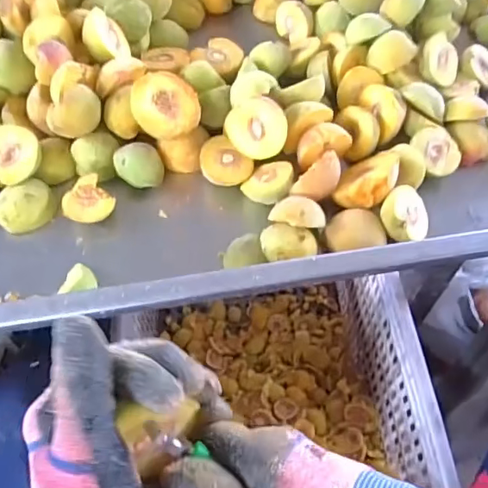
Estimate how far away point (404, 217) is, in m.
0.514
